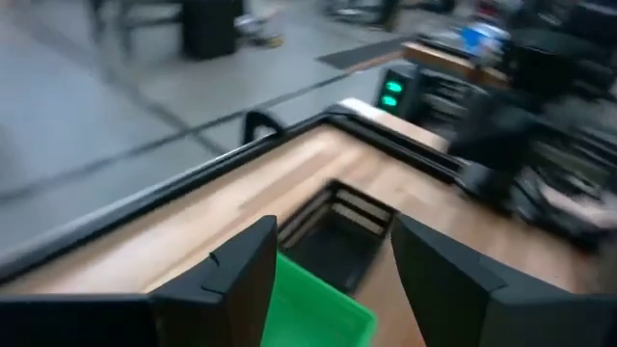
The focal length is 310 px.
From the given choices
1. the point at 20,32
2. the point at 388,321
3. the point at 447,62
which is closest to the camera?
the point at 388,321

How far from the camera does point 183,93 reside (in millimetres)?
2532

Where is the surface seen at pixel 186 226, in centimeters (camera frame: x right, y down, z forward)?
(-16.4, 6.7, 41.2)

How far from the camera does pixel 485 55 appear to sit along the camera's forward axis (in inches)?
57.78

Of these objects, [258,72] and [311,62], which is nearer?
[258,72]

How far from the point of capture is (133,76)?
2632 mm

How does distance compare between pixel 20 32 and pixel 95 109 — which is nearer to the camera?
pixel 95 109

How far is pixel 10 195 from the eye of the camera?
1494mm

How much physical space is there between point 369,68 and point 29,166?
3192 mm

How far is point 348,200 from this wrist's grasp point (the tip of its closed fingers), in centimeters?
35.3

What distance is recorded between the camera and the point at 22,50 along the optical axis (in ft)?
8.856

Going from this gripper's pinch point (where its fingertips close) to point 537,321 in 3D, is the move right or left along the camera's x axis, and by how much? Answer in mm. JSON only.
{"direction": "right", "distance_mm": 25}

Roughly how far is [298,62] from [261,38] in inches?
25.34

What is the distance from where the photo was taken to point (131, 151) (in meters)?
1.889

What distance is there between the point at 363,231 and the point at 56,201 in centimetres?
169.3

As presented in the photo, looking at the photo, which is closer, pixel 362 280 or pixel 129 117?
pixel 362 280

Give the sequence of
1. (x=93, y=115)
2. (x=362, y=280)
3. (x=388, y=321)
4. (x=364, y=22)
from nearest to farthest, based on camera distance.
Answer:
(x=388, y=321) < (x=362, y=280) < (x=93, y=115) < (x=364, y=22)

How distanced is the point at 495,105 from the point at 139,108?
2454mm

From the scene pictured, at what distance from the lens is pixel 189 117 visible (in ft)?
7.458

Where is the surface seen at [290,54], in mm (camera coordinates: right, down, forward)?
(-238, -1450, 3706)

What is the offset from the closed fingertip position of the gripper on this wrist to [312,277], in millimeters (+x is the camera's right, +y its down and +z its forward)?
(-8, 82, 202)

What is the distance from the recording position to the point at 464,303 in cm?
6.5

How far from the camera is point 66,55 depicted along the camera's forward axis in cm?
276.5

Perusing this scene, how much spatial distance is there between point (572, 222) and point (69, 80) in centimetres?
311.2

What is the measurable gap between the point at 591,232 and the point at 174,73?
305.4 cm

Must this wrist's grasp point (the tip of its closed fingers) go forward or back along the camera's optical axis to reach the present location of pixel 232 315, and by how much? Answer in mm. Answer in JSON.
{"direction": "back", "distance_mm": 49}

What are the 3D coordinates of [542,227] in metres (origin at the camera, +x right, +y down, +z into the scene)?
(0.391, 0.087, 0.521)
